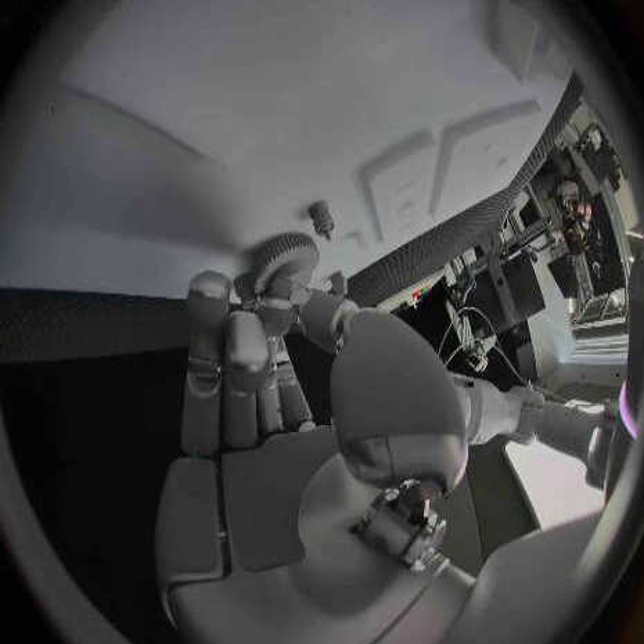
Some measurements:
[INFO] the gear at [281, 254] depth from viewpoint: 12.3 cm.
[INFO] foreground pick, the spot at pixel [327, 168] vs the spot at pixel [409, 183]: The spot at pixel [327, 168].
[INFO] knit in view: No.
